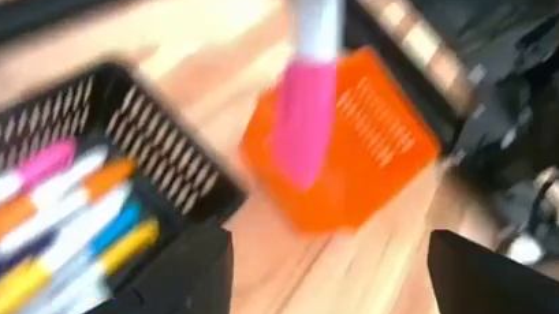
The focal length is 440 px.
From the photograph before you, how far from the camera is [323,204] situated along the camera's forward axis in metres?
0.298

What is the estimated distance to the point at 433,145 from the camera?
37.6 centimetres

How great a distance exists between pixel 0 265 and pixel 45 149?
0.218 feet

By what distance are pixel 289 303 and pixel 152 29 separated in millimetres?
231

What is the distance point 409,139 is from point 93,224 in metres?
0.269

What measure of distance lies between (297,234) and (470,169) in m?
0.247

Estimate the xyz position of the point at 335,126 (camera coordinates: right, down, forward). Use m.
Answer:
(0.052, -0.028, 0.412)

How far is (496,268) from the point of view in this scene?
3.17 inches

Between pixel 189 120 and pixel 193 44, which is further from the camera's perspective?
pixel 193 44

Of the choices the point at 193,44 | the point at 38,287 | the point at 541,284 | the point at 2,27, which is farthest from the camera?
the point at 193,44

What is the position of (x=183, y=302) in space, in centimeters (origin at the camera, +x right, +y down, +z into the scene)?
(-1.5, 2.3, 7.0)

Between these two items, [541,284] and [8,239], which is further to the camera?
[8,239]

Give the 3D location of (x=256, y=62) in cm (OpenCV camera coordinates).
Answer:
(-2.0, -8.3, 39.6)

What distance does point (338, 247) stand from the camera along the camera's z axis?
348 mm

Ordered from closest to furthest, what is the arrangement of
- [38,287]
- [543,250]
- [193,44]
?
[38,287] → [193,44] → [543,250]

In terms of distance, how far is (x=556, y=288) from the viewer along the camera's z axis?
0.235ft

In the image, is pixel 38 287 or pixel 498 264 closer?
pixel 498 264

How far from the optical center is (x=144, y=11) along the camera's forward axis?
0.354m

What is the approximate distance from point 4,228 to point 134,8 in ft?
0.654

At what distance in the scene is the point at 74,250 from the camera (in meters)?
0.226

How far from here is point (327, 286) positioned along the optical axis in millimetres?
326

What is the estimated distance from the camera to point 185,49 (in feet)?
1.176

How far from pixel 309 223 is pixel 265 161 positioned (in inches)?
2.15
